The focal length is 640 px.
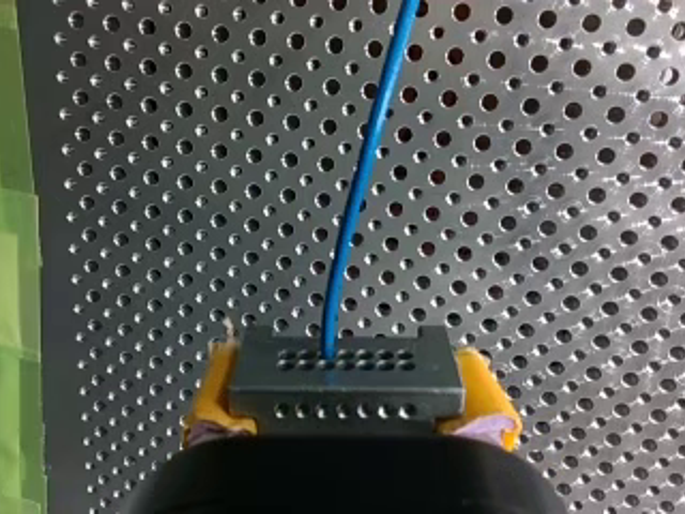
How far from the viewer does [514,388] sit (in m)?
0.376

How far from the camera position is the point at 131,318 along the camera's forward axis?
1.317 feet

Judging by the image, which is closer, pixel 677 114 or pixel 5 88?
pixel 677 114

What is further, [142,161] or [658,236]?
[142,161]

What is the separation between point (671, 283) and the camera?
1.115 feet

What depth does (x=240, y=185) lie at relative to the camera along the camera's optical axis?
36.1 cm

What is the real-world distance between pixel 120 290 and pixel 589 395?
0.285m

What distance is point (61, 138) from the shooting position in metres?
0.369

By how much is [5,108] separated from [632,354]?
1.238 ft

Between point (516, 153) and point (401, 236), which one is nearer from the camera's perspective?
point (516, 153)

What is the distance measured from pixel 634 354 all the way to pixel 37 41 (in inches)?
14.47

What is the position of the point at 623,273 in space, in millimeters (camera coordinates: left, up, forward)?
(-149, -9, 344)

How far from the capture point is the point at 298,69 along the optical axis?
0.335m

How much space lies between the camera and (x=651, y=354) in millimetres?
354

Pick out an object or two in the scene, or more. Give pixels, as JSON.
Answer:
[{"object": "connector", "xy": [345, 375]}]

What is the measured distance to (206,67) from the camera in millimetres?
342

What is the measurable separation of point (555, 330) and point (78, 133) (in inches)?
11.40

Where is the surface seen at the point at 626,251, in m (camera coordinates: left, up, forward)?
(-0.147, 0.003, 0.338)
